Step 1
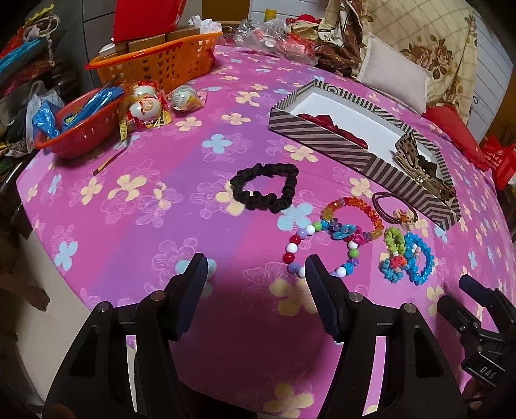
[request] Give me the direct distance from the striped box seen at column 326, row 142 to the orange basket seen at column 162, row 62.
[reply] Roughly 32.0 centimeters in a straight line.
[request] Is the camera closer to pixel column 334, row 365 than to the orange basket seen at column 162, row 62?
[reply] yes
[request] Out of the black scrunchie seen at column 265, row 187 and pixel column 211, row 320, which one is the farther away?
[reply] The black scrunchie seen at column 265, row 187 is further.
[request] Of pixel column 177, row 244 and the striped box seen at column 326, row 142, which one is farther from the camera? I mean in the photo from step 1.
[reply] The striped box seen at column 326, row 142 lies farther out.
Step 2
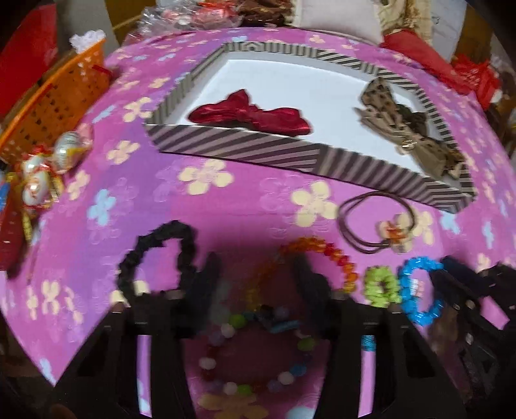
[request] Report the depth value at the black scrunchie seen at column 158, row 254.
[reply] I'd estimate 13.2 centimeters.
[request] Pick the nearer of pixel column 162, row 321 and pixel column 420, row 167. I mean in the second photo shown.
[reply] Closer: pixel column 162, row 321
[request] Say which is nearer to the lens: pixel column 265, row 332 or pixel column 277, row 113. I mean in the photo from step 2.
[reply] Pixel column 265, row 332 is in front.
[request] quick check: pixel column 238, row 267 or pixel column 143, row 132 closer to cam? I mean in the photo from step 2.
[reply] I'd say pixel column 238, row 267.
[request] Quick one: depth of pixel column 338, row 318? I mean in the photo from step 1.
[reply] 6.5 centimeters.
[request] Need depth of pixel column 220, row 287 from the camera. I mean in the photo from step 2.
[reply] The camera is 12.2 centimeters from pixel column 220, row 287.
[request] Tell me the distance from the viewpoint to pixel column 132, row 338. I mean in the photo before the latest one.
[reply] Maybe 11.2 centimeters.
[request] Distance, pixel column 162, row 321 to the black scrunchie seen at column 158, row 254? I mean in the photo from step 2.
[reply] approx 7.9 centimeters
